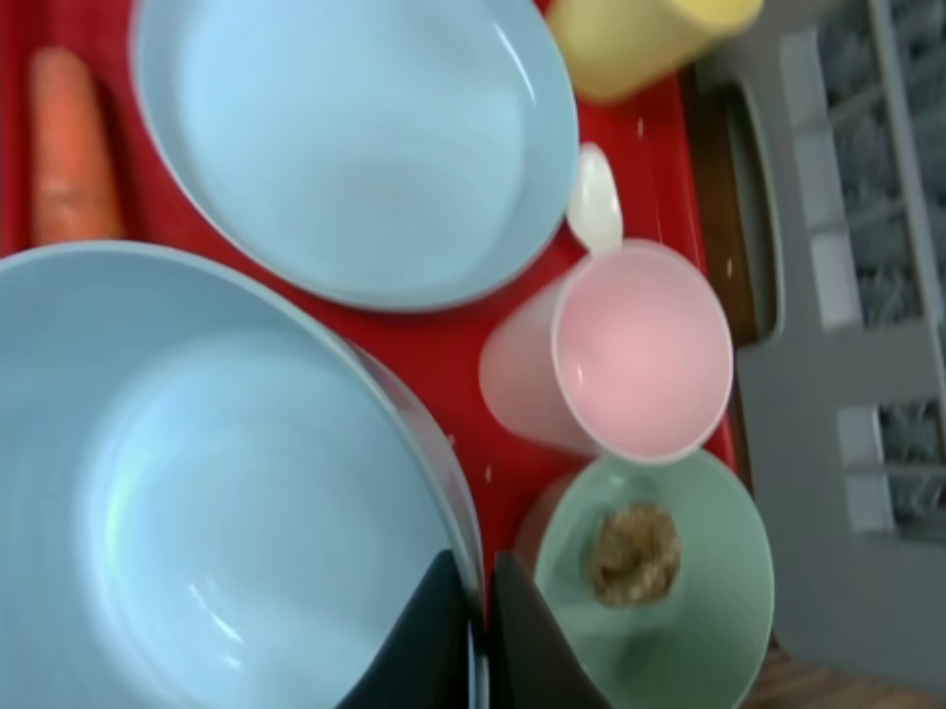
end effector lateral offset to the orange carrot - Left: 5 inches
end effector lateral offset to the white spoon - Right: 2 inches
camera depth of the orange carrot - 8 inches
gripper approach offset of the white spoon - 9 inches
